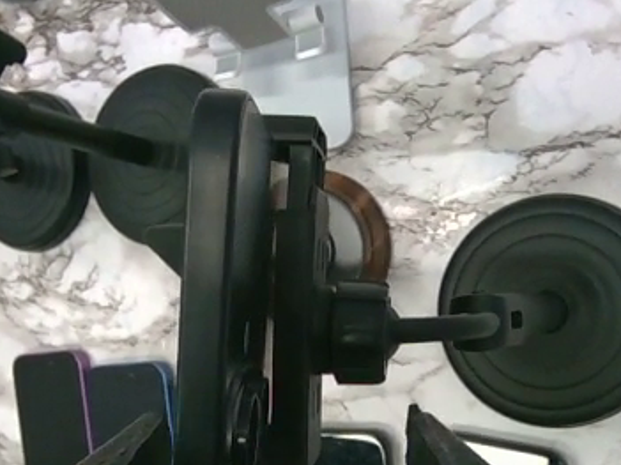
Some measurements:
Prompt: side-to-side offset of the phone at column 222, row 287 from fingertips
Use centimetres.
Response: 1.3 centimetres to the left

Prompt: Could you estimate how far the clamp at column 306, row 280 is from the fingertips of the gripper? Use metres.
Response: ~0.044 metres

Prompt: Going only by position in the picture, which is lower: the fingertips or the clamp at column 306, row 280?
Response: the fingertips

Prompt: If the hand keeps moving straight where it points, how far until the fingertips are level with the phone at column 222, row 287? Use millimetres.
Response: ~18 millimetres

